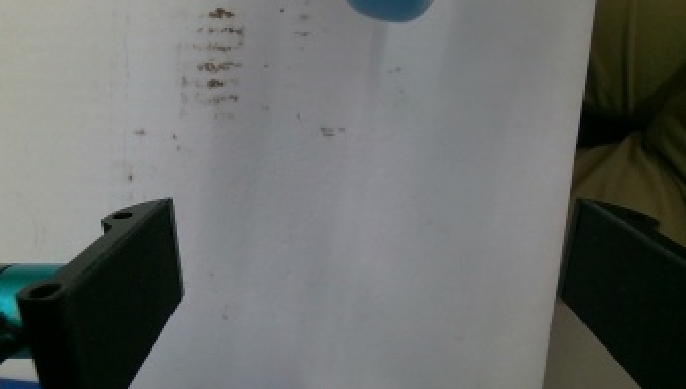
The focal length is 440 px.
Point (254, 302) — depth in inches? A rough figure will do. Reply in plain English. It's roughly 12 inches from the lens.
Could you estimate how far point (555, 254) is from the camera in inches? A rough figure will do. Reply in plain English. Approximately 12 inches.
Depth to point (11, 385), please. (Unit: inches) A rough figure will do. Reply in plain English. Approximately 12 inches.
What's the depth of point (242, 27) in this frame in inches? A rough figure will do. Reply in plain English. That's 11 inches.
